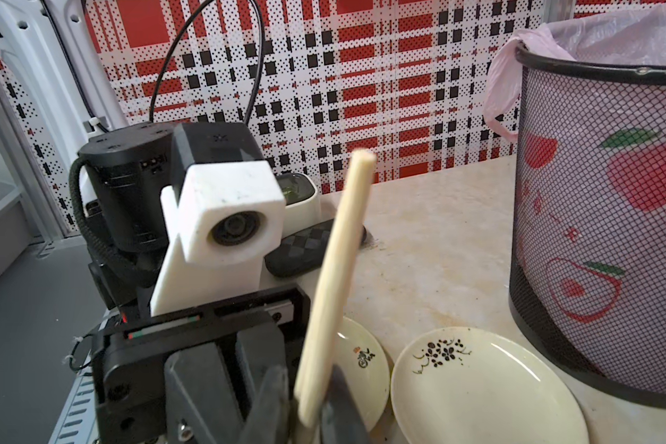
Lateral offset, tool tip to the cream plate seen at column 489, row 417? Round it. right: 17cm
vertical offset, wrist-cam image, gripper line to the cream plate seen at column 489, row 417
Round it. down: 22cm
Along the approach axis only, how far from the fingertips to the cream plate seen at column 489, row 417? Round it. approx. 14cm
